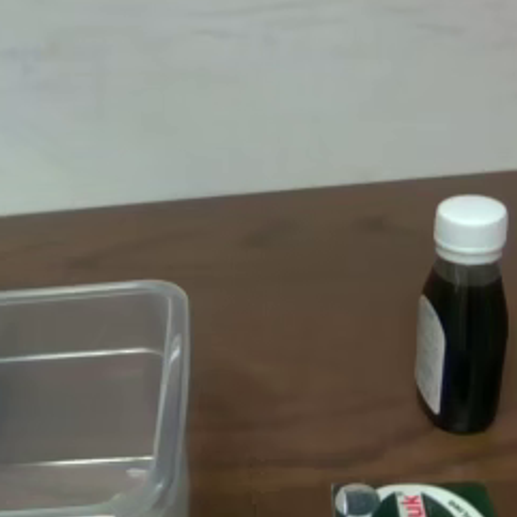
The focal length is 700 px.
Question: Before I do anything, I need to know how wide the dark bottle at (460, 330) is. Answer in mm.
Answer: I'd estimate 37 millimeters.

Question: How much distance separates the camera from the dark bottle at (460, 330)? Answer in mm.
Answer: I'd estimate 311 millimeters.

